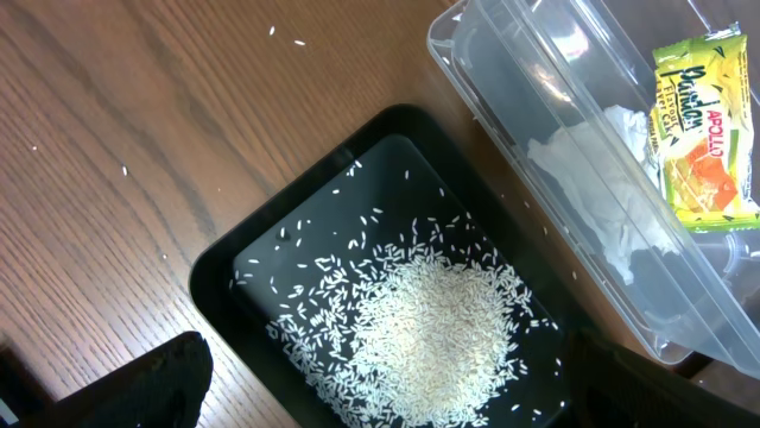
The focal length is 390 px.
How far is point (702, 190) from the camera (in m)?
0.267
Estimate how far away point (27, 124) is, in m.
0.255
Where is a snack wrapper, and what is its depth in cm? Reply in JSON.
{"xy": [701, 117], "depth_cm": 25.4}
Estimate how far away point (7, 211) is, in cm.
25.2
